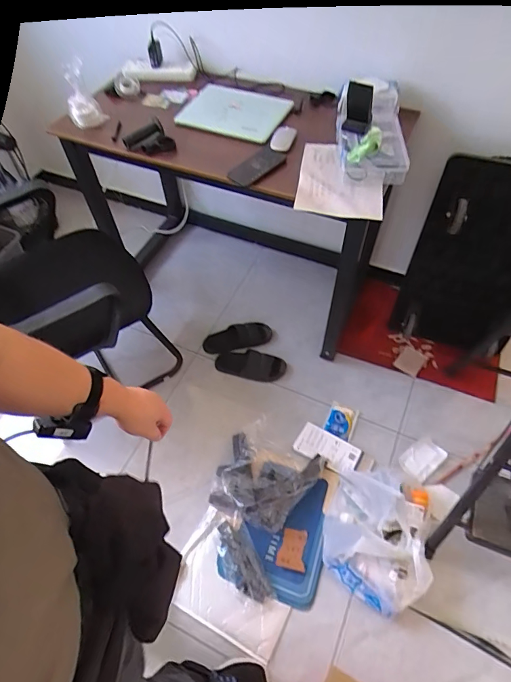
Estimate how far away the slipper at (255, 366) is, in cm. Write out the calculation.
Edges: (217, 355), (284, 374)
Physical size across the view ≈ 25.9 cm
Size in the image = √((284 - 217)² + (374 - 355)²) = 70 px
Focal length ≈ 410 px
Depth = focal length · physical size / size in the image = 410 · 25.9 / 70 = 151.7 cm
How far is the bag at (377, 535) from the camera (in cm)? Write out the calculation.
Edges: (384, 471), (385, 617)
Physical size across the view ≈ 41.7 cm
Size in the image = √((385 - 384)² + (617 - 471)²) = 146 px
Depth = focal length · physical size / size in the image = 410 · 41.7 / 146 = 117.1 cm
